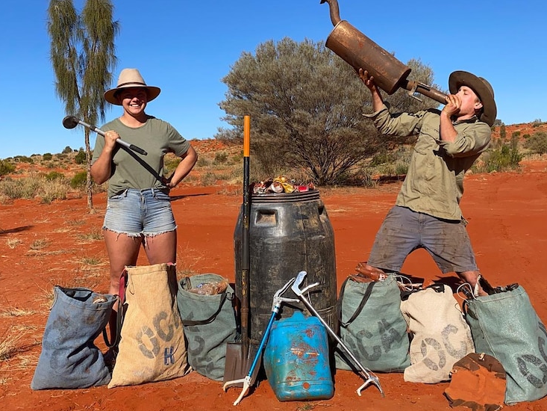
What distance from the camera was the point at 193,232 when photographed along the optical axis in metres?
9.73

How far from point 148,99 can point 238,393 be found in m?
2.31

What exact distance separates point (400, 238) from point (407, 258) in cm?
336

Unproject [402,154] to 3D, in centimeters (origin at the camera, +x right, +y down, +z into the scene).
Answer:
(737, -292, 2934)

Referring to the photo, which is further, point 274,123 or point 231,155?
point 231,155

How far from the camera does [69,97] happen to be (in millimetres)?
12931

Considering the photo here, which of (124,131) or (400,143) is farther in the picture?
(400,143)

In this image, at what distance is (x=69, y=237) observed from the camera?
32.5ft

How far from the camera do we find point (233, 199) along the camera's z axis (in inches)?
618

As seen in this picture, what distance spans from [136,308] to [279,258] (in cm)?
107

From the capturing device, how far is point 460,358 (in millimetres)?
3435

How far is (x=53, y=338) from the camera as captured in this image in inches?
134

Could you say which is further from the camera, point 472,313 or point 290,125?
point 290,125

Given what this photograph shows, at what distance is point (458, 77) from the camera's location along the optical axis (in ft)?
12.9

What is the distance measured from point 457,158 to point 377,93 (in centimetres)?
80

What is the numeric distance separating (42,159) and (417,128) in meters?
55.8

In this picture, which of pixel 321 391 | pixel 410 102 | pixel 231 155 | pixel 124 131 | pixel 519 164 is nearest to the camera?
pixel 321 391

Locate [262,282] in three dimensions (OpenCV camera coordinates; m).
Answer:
(-0.08, 0.52, 3.50)

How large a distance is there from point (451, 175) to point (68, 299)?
2.90 m

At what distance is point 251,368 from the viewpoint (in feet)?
11.0

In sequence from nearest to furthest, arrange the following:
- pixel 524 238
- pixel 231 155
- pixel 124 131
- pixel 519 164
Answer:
pixel 124 131 → pixel 524 238 → pixel 519 164 → pixel 231 155

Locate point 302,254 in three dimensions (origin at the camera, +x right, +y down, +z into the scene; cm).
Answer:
(20, 33, 346)

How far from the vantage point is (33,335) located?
446 centimetres
